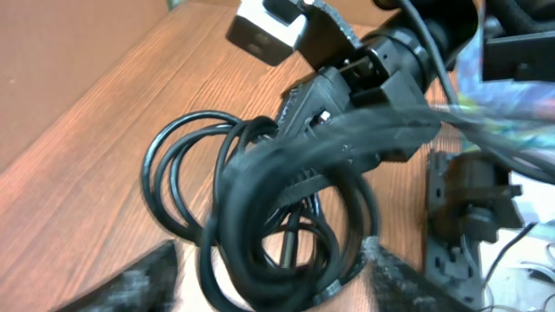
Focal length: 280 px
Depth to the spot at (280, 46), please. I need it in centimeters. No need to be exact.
I'd estimate 17 cm.
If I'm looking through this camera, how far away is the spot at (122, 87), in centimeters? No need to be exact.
It's about 64 cm away.
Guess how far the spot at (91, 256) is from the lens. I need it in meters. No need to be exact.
The camera is 0.42 m from the spot at (91, 256).
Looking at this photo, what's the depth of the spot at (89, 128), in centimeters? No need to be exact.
57 cm from the camera.
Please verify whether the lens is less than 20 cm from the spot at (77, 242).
No.
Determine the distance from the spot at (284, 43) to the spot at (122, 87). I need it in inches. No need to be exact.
approx 24 in
